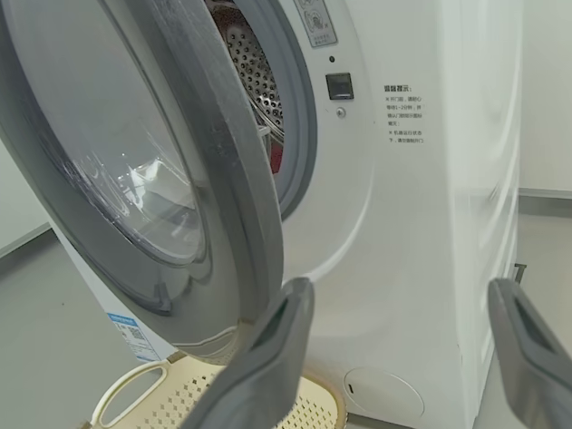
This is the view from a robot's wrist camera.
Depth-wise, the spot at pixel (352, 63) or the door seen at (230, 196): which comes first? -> The door seen at (230, 196).
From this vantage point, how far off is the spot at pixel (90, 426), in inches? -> 20.5 in.
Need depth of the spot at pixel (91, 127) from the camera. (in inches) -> 23.0 in.
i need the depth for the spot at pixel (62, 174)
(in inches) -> 23.2 in.
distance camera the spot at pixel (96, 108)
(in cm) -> 57.8 cm.
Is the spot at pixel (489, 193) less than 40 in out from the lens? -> Yes.
